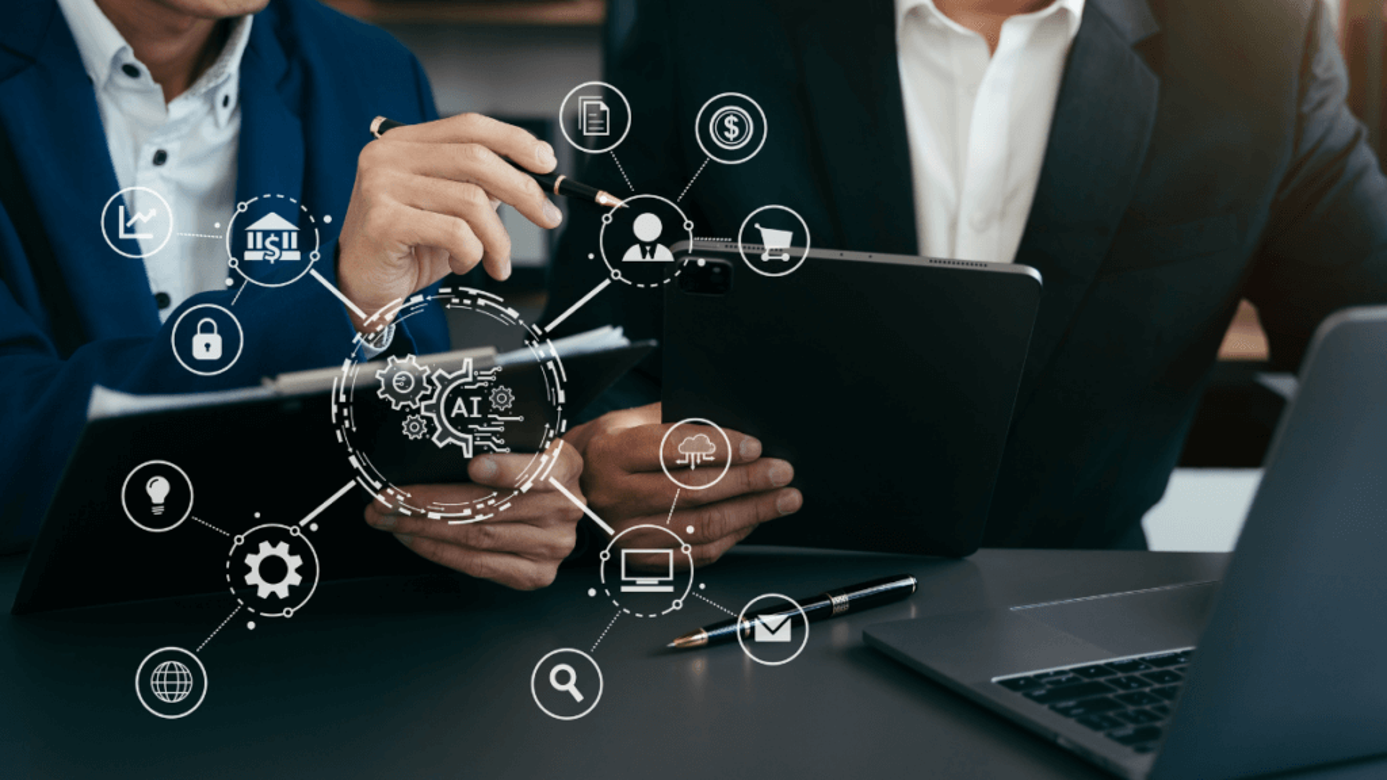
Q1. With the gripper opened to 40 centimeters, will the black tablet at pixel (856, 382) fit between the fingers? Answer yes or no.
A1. Yes.

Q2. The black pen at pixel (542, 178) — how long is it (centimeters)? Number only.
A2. 14.7

